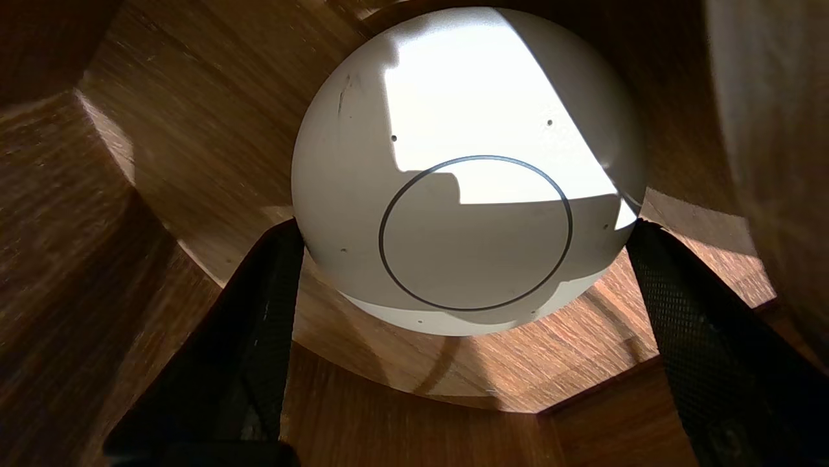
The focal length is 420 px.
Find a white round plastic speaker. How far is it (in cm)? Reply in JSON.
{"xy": [467, 177], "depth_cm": 8.8}
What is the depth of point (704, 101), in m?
0.13
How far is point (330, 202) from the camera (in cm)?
9.5
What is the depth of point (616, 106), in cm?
8.8
